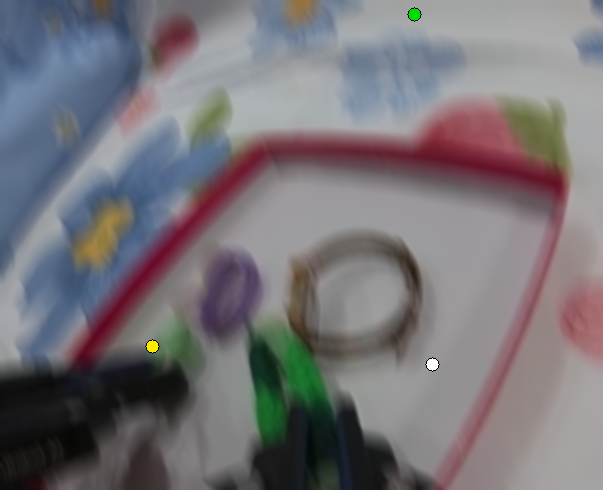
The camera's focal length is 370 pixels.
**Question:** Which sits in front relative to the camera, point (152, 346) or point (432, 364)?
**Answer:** point (432, 364)

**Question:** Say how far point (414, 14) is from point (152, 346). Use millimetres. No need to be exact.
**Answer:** about 356 millimetres

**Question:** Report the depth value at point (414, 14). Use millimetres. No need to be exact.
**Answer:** about 295 millimetres

